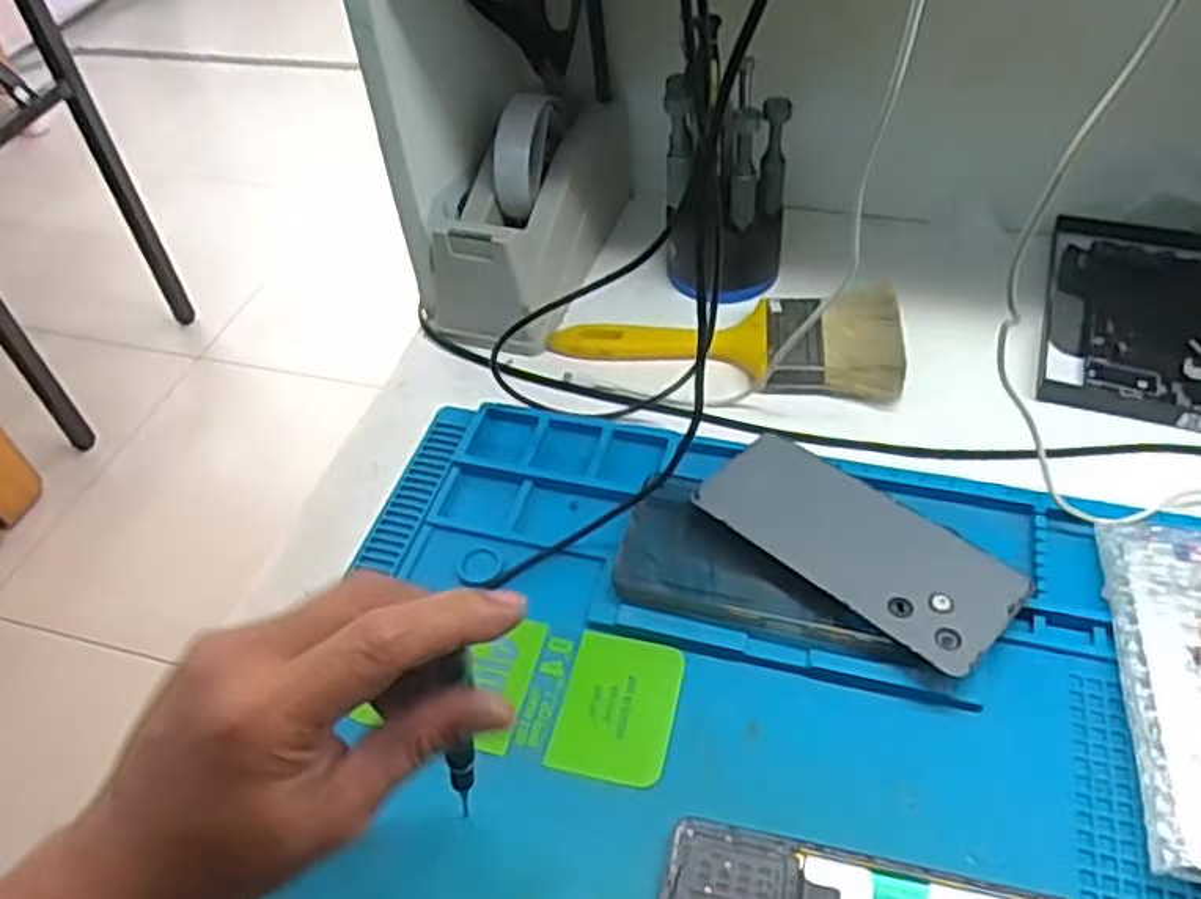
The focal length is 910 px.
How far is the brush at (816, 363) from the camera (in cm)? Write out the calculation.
Edges: (545, 347), (905, 347)
Actual size across the line of sight ≈ 23.0 cm
Size in pixels = 905 − 545 = 360 px
Depth = focal length × actual size ÷ size in pixels = 910 × 23.0 ÷ 360 = 58.1 cm
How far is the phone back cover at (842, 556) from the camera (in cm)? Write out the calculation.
Edges: (735, 457), (1001, 635)
Actual size across the line of sight ≈ 16.1 cm
Size in pixels = √((1001 − 735)² + (635 − 457)²) = 320 px
Depth = focal length × actual size ÷ size in pixels = 910 × 16.1 ÷ 320 = 45.8 cm
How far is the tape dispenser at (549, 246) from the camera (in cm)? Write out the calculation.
Edges: (431, 285), (630, 149)
Actual size across the line of sight ≈ 16.3 cm
Size in pixels = √((630 − 431)² + (285 − 149)²) = 241 px
Depth = focal length × actual size ÷ size in pixels = 910 × 16.3 ÷ 241 = 61.5 cm
